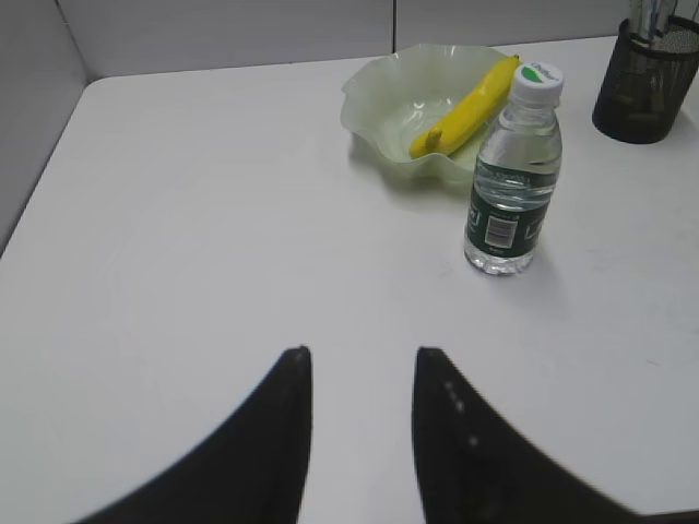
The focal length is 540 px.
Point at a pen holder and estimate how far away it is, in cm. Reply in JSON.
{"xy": [647, 82], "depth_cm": 51.3}
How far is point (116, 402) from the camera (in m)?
0.385
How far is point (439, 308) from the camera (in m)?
0.426
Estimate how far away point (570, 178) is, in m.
0.524
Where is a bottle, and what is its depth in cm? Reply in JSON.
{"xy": [518, 164], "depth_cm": 36.5}
